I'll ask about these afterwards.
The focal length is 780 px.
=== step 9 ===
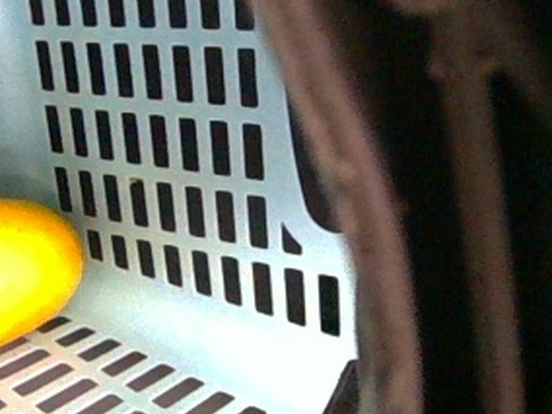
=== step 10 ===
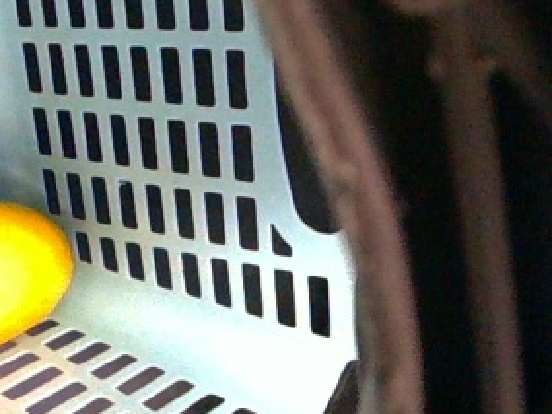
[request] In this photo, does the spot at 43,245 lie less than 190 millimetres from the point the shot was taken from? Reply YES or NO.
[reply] NO
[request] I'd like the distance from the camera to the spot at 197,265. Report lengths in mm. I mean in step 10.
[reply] 313 millimetres
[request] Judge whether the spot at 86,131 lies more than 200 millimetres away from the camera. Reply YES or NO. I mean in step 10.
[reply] YES
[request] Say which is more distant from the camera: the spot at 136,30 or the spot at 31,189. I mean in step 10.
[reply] The spot at 31,189
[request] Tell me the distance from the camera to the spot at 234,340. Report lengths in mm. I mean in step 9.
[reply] 299 millimetres
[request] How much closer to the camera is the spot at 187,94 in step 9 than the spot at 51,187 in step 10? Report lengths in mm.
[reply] 49 millimetres
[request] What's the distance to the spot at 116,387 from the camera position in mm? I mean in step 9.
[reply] 287 millimetres
